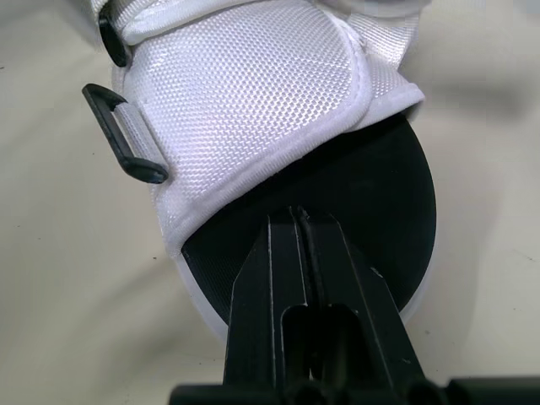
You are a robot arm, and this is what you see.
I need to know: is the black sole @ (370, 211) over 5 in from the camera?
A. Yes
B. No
B
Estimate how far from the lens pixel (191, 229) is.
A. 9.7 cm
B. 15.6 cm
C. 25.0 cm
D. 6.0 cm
A
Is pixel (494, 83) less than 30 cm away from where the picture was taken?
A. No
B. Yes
B
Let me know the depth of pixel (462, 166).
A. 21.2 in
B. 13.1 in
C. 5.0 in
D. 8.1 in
C
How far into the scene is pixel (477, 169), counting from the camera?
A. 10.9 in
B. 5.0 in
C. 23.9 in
B
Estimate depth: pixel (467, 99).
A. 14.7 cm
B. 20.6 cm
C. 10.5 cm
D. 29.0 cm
A
